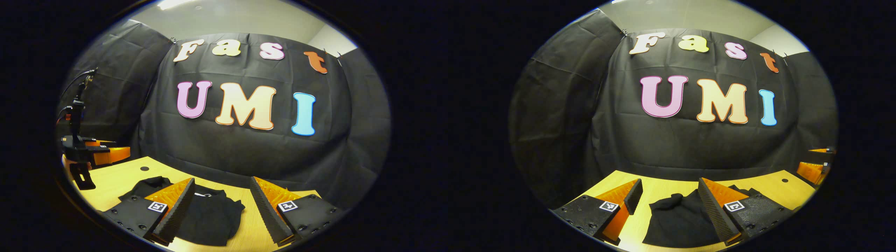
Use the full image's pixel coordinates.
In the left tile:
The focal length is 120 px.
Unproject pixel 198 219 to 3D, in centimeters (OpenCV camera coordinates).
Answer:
(-7.2, 28.9, 25.9)

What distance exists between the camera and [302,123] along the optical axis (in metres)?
0.573

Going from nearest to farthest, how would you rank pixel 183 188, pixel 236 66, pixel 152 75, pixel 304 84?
pixel 183 188, pixel 304 84, pixel 236 66, pixel 152 75

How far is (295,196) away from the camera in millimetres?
80

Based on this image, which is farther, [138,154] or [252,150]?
[138,154]

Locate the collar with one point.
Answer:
[196,193]

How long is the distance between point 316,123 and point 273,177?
1.613ft

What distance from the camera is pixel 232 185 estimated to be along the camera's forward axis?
2.383 ft

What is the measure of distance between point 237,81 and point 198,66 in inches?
14.38

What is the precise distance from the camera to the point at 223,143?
0.725 metres

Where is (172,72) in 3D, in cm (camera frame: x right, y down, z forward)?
(-43.6, -65.5, 81.3)

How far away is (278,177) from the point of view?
64.1 centimetres

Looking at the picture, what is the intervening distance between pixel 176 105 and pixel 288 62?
0.943m

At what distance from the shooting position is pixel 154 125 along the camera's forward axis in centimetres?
89.0

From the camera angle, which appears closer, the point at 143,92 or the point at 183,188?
the point at 183,188

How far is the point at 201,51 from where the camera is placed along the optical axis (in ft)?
2.402

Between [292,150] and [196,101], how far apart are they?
726 millimetres

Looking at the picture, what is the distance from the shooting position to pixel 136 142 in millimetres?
897
